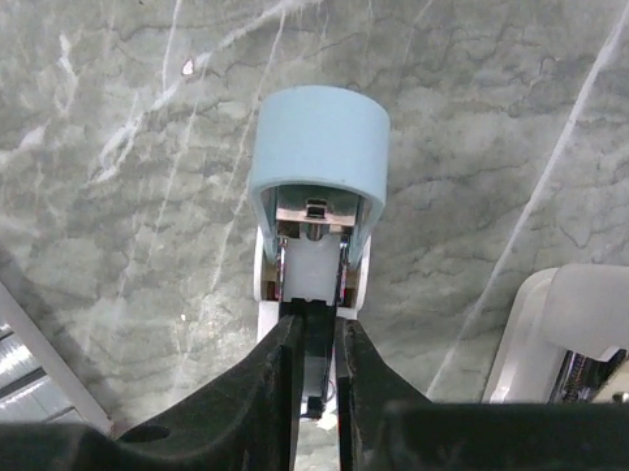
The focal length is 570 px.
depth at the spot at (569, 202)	15.5cm
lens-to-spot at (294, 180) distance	8.6cm
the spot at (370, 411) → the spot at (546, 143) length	10.2cm
